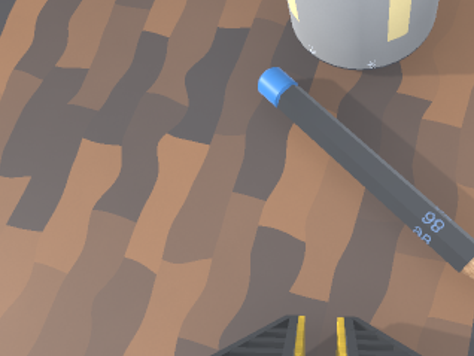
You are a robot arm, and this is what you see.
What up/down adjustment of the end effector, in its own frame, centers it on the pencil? Up by 0.043 m
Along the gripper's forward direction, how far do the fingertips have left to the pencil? Approx. 0.018 m
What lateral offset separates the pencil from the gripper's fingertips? Right by 0.019 m
